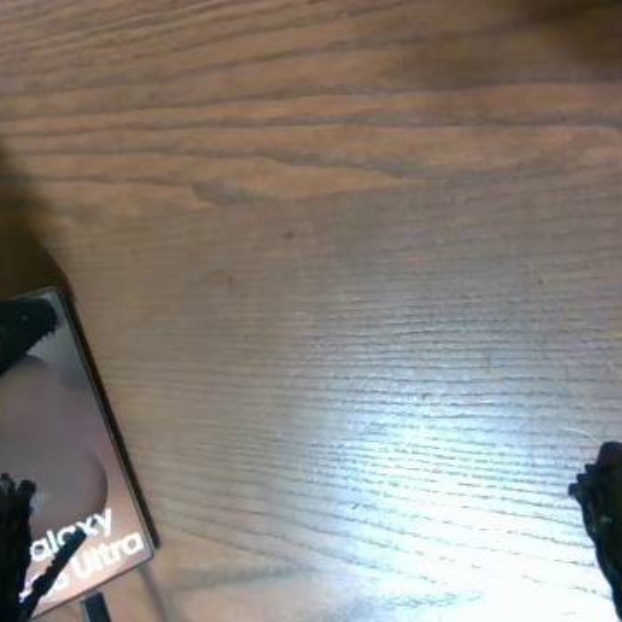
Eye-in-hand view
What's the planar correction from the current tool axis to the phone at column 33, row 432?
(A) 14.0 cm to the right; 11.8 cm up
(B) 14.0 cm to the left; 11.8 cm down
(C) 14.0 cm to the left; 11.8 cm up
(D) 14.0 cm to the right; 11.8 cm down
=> B
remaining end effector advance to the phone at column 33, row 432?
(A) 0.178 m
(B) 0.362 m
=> A
